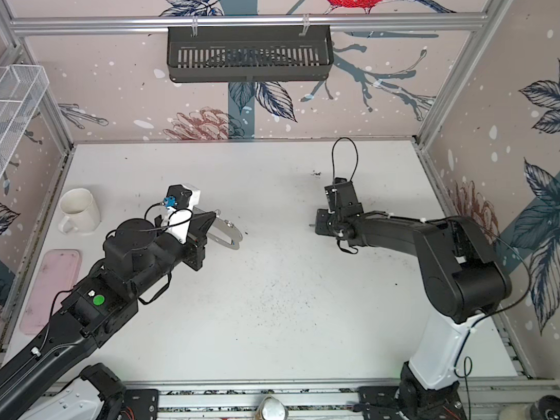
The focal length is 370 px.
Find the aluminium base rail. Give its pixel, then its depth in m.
(184, 410), 0.759 m
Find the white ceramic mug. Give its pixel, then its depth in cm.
(79, 210), 95.8 cm
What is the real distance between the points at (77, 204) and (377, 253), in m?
0.81
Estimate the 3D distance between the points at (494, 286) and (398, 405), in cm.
37.5
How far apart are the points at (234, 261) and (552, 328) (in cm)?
68.5
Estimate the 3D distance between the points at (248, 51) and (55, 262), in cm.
77.4
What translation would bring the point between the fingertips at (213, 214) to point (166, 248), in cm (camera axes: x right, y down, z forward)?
-7.3, 4.3, -10.0
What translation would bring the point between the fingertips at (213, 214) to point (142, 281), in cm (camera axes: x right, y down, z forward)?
-10.3, 8.6, -14.0
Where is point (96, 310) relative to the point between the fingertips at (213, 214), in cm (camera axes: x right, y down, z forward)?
-15.3, 11.0, -19.3
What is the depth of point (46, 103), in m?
1.15
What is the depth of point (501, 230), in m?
0.91
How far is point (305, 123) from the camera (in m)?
1.25
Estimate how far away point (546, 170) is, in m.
0.77
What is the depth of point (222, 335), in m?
0.85
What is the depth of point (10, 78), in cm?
94.1
